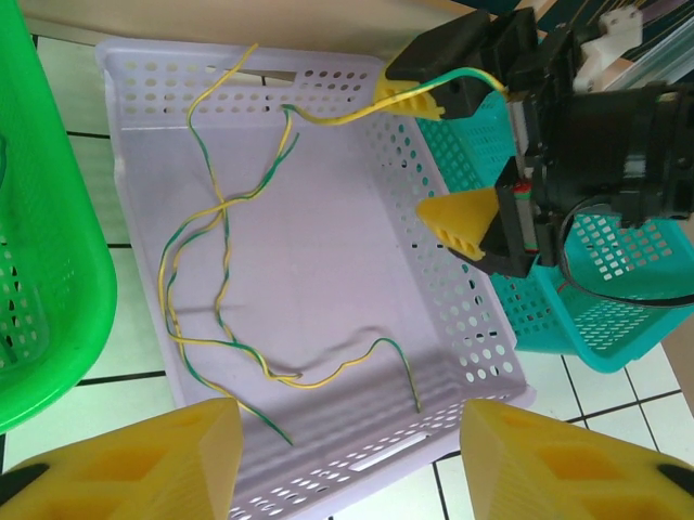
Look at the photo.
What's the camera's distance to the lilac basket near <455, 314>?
about 38.7 cm
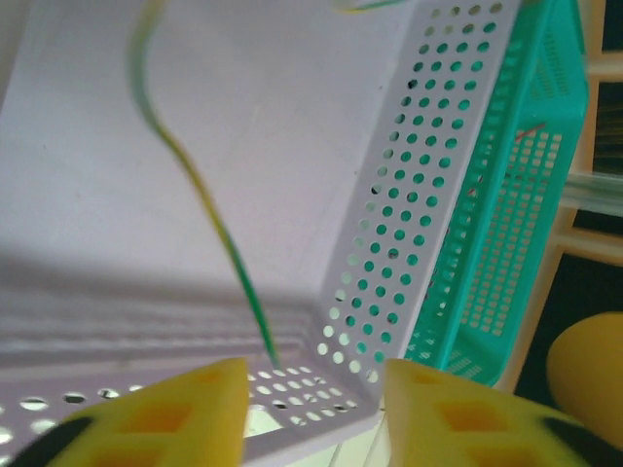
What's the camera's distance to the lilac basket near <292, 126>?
about 24.6 cm
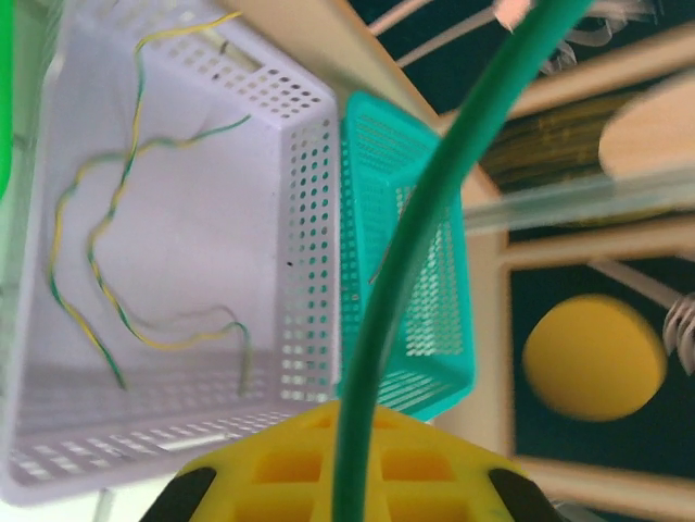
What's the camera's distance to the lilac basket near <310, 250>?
about 44.0 cm
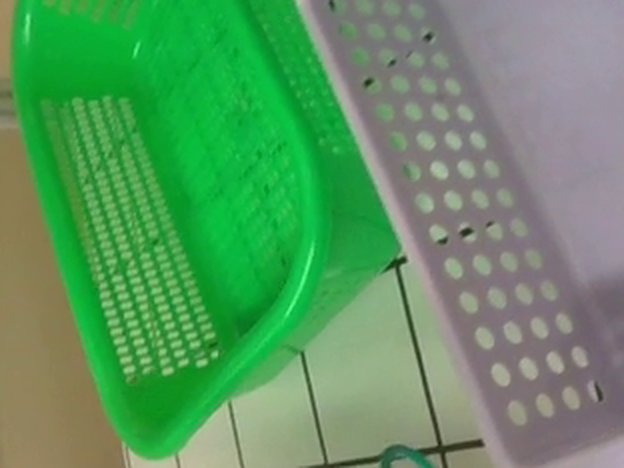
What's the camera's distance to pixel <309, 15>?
about 34.6 cm
